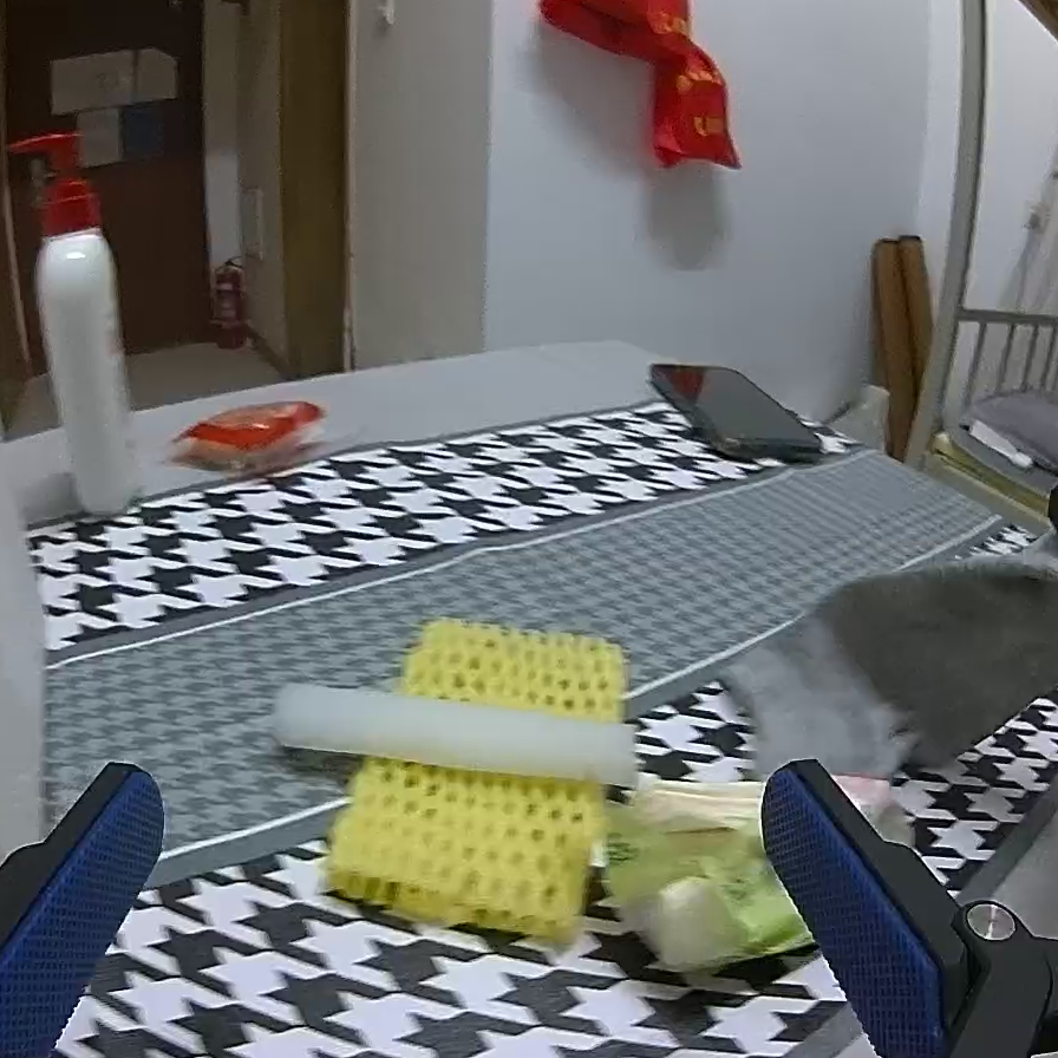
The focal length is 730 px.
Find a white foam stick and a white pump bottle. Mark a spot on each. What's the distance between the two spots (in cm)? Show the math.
White foam stick: pixel (456, 738), depth ~ 19.9 cm
White pump bottle: pixel (84, 360), depth ~ 30.9 cm
Difference in the image plane ~ 23.2 cm
Depth difference = 30.9 - 19.9 = 11.0 cm
Total distance = sqrt(difference in the image plane**2 + depth difference**2) = sqrt(23.2**2 + 11.0**2) = 25.7 cm
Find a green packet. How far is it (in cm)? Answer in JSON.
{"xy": [704, 886], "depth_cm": 13.6}
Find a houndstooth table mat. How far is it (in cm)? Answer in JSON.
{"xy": [397, 1057], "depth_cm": 13.4}
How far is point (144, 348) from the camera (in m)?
3.50
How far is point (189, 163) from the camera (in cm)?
312.7
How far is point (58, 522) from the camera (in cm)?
34.5
